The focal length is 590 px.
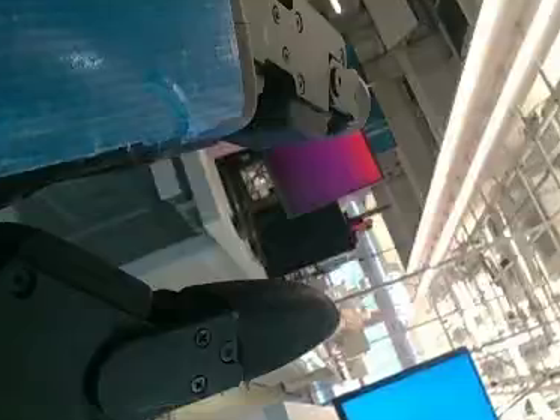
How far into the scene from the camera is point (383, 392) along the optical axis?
132.4 cm

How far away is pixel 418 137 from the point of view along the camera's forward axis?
535.9 cm

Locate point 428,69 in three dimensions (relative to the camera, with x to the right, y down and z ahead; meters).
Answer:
(1.305, -1.224, 5.351)

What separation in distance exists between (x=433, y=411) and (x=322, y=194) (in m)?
0.888

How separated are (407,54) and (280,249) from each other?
3811 mm

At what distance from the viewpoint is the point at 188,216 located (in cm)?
171.6

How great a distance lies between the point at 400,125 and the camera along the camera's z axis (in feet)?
17.742

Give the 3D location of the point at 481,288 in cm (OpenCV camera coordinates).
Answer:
(178.8, 70.7, 524.6)

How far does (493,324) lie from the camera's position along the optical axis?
5.184 metres

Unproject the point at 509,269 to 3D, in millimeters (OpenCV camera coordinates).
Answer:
(2018, 528, 5205)

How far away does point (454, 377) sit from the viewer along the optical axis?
1.301 meters

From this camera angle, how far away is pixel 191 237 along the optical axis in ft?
6.043

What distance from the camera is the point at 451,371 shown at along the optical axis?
1306mm

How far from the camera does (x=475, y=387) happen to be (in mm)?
1285
